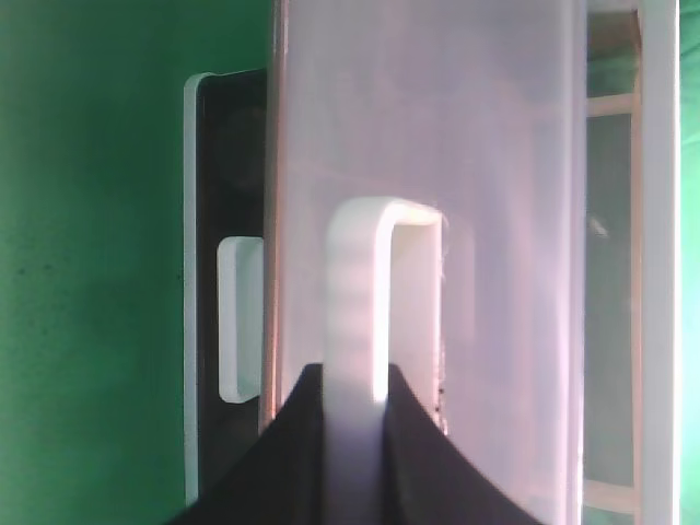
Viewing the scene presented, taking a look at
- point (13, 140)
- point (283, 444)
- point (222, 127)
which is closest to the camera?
point (283, 444)

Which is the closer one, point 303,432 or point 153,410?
point 303,432

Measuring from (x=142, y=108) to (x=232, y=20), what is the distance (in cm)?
13.7

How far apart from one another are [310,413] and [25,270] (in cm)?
25.3

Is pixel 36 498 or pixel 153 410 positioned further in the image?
pixel 153 410

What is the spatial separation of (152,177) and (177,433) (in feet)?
0.586

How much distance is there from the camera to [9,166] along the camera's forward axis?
0.276 meters

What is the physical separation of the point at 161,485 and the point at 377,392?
0.327m

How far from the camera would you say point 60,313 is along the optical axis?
30.1 centimetres

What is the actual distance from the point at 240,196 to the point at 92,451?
17.5 cm

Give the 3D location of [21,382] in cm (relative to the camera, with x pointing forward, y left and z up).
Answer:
(28.0, 17.2, -7.2)

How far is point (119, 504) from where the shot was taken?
334mm

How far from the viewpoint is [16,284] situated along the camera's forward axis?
27.9cm

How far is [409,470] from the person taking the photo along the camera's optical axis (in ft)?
0.250

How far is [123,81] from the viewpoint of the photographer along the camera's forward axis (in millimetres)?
344

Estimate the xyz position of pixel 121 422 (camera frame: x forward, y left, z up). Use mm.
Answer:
(337, 144, -112)

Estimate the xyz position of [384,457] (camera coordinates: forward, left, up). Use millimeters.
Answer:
(91, -5, -36)

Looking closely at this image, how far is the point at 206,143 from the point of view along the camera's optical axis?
35.8 cm

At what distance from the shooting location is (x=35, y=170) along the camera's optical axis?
0.949 ft

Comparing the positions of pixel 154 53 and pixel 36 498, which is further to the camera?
pixel 154 53

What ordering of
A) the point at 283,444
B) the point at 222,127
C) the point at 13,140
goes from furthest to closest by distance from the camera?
the point at 222,127 → the point at 13,140 → the point at 283,444

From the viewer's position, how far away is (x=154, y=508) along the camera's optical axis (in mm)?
359
